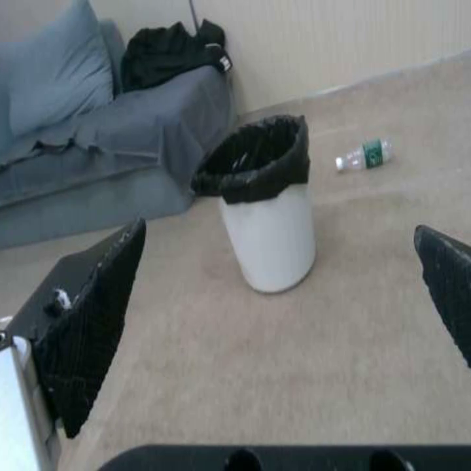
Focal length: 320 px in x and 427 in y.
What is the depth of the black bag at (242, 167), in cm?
64.5
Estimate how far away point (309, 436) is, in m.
0.510
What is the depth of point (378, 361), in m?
0.557
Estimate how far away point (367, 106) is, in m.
1.311
